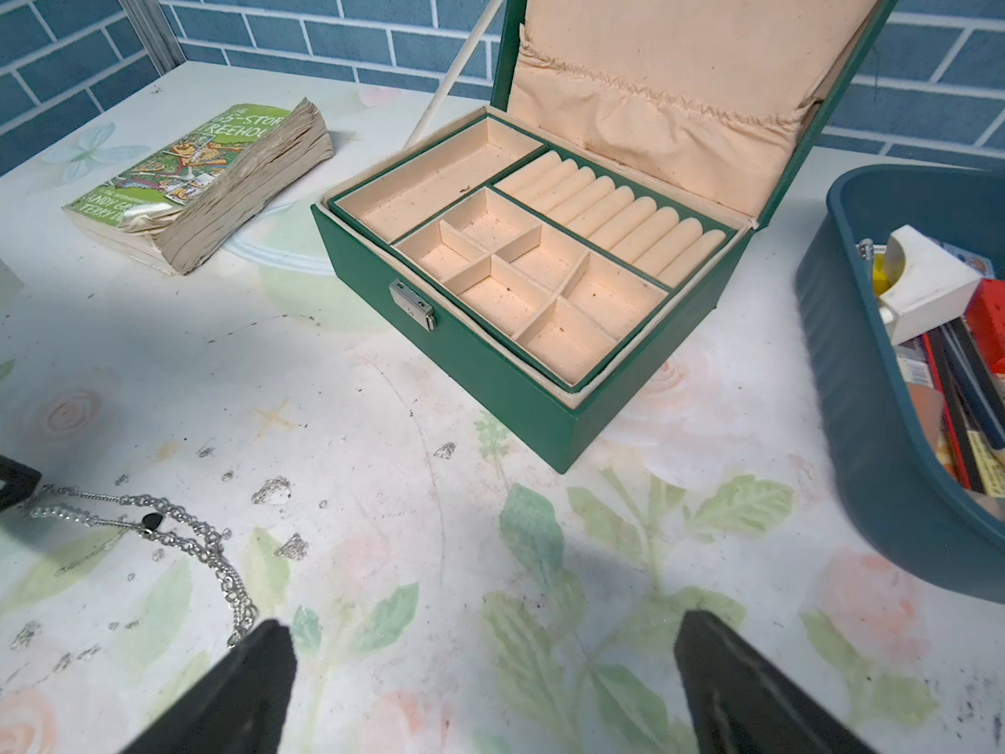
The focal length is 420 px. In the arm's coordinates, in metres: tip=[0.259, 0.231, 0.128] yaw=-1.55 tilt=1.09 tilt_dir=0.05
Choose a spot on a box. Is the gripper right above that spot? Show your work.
Box: pixel (542, 242)
Going straight down, the gripper lands at: (494, 677)
Gap right in the image ≈ 0.039 m
Gap up in the image ≈ 0.225 m
Image right, in the arm's axes = (cos(yaw), sin(yaw)) = (cos(-1.55), sin(-1.55)) = (0.021, -1.000)
Image up, in the arm's axes = (-sin(yaw), cos(yaw)) = (1.000, 0.021)
Move = gap right × image right + gap up × image up = 0.039 × (0.021, -1.000) + 0.225 × (1.000, 0.021) = (0.226, -0.034) m
New position = tip + move = (0.259, 0.231) + (0.226, -0.034) = (0.485, 0.197) m
Length of the move = √(0.226² + (-0.034)²) = 0.229 m
Lined up (within 0.02 m)? 0.229 ≥ 0.02, so no
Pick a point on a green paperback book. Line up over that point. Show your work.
Green paperback book: pixel (173, 205)
Going straight down, the gripper lands at: (494, 677)
Gap right in the image ≈ -0.254 m
Gap up in the image ≈ 0.300 m
Image right, in the arm's axes = (cos(yaw), sin(yaw)) = (cos(-1.55), sin(-1.55)) = (0.021, -1.000)
Image up, in the arm's axes = (-sin(yaw), cos(yaw)) = (1.000, 0.021)
Move = gap right × image right + gap up × image up = -0.254 × (0.021, -1.000) + 0.300 × (1.000, 0.021) = (0.295, 0.260) m
New position = tip + move = (0.259, 0.231) + (0.295, 0.260) = (0.554, 0.491) m
Length of the move = √(0.295² + 0.260²) = 0.393 m
Lined up already (within 0.02 m)? 0.393 ≥ 0.02, so no
